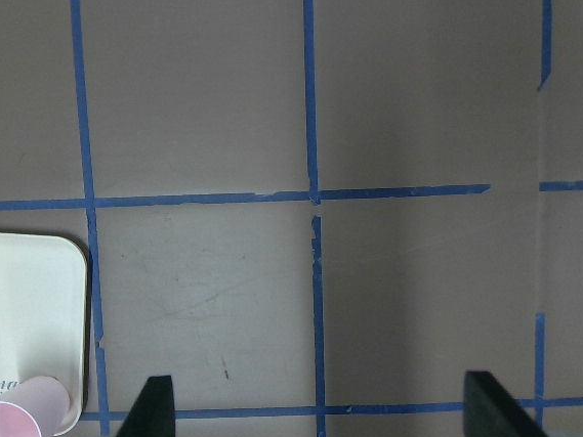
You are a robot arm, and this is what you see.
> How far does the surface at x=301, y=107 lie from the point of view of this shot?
0.497 m
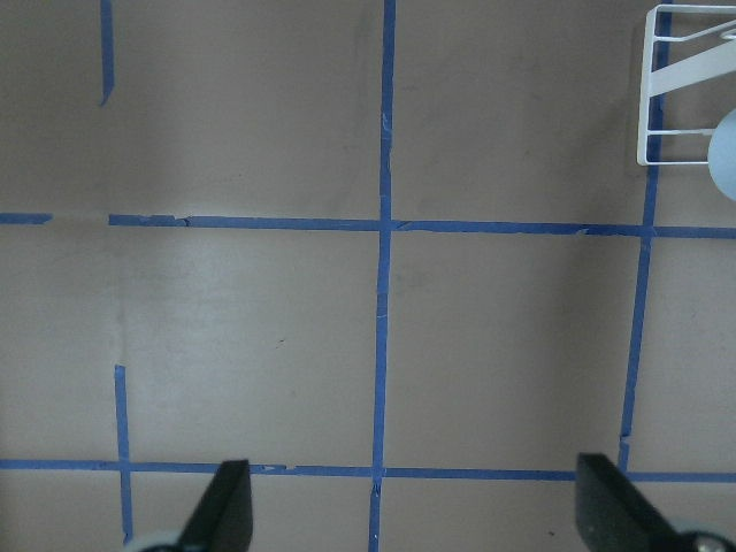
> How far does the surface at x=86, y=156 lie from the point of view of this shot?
0.476 m
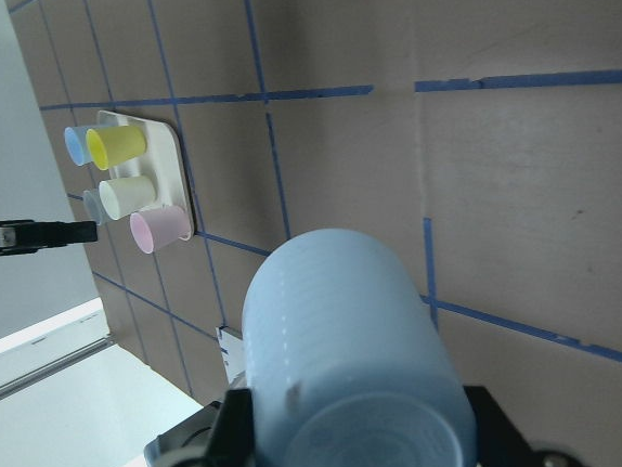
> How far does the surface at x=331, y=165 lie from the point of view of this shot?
0.617 m
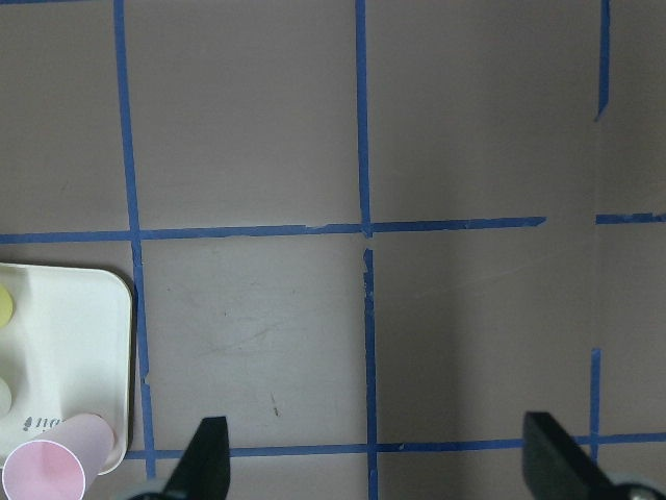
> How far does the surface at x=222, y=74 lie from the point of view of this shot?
0.485 m
